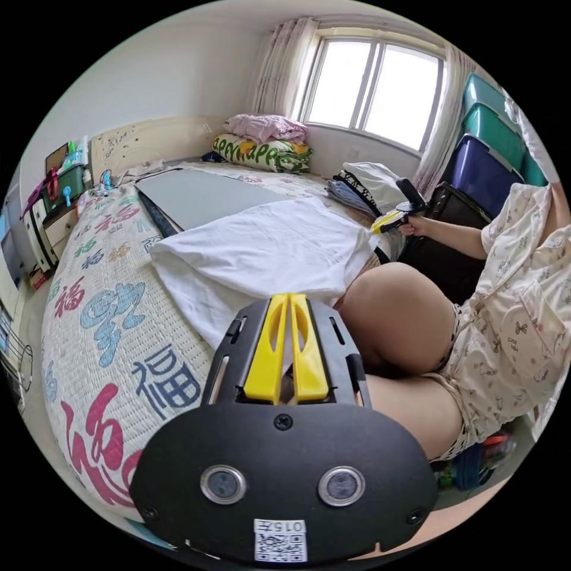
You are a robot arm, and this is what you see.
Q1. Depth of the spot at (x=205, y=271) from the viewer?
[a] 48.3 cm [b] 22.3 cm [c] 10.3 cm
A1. a

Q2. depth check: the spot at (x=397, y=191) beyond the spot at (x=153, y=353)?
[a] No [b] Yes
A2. b

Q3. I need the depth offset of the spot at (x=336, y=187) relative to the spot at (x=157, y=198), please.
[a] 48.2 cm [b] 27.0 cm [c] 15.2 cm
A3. a

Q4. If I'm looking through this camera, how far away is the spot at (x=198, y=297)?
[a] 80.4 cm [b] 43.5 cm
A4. b

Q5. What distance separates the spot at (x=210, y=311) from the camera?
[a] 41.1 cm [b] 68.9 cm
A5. a

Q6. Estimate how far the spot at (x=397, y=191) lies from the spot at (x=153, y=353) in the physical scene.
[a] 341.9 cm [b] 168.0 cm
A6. b

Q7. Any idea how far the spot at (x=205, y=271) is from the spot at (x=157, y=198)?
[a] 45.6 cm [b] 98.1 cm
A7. b

